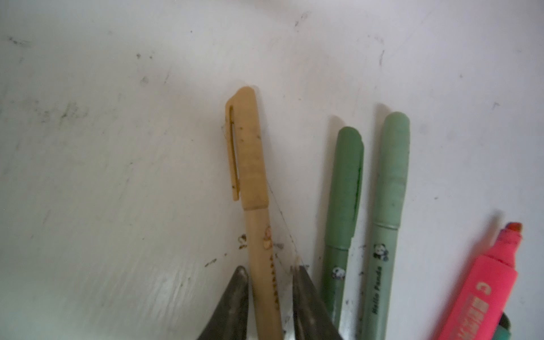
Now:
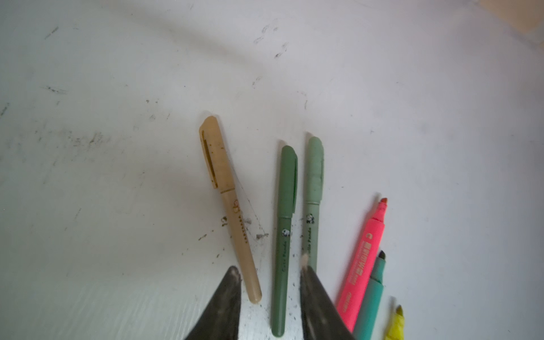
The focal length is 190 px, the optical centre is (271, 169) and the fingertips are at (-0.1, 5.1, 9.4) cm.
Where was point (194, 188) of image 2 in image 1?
[200, 188]
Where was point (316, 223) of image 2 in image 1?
[391, 260]
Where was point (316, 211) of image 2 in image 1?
[392, 241]
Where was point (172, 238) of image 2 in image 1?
[168, 261]
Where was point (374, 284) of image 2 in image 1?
out of view
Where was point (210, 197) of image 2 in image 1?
[223, 202]
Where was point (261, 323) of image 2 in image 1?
out of view
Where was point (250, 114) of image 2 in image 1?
[290, 75]
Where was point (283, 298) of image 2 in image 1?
out of view
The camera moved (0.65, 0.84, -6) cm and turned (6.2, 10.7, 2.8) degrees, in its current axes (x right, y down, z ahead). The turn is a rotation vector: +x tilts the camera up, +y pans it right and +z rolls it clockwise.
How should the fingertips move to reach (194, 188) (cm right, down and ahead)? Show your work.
In image 1: (200, 188)
Lens distortion: small
Without the rotation = (200, 188) rotated by (-6.2, -10.7, -2.8) degrees = (156, 217)
Disparity in x = 156 - 194 = -38 px
Pixels from centre = 156 - 271 = -115 px
Depth = (focal length · move right - pixels from centre · move ahead) / disparity = (190 · 0.65 - (-115) · (-6)) / (-38) = (123.5 - 690) / (-38) = -566.5 / (-38) = 14.9 cm
Right of the camera = (x - centre x) · depth / focal length = (194 - 271) · 14.9 / 190 = -6.0 cm
Down from the camera = (y - centre y) · depth / focal length = (188 - 169) · 14.9 / 190 = 1.5 cm
Offset = (right, down, depth) - fingertips = (-6.0, 1.5, 14.9) - (-0.1, 5.1, 9.4) = (-5.9, -3.6, 5.5) cm
If I closed now, would that point be between the fingertips? no
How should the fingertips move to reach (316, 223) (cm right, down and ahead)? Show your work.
In image 1: (391, 260)
Lens distortion: small
Without the rotation = (391, 260) rotated by (-6.2, -10.7, -2.8) degrees = (356, 271)
Disparity in y = 271 - 223 = 48 px
Pixels from centre = 271 - 169 = 102 px
Depth = (focal length · move down - pixels from centre · move ahead) / disparity = (190 · 0.84 - 102 · (-6)) / 48 = (159.6 - (-612)) / 48 = 771.6 / 48 = 16.1 cm
Right of the camera ≈ 3.8 cm
Down from the camera ≈ 4.2 cm
Offset = (right, down, depth) - fingertips = (3.8, 4.2, 16.1) - (-0.1, 5.1, 9.4) = (3.9, -0.9, 6.7) cm
If I closed now, would that point be between the fingertips? no
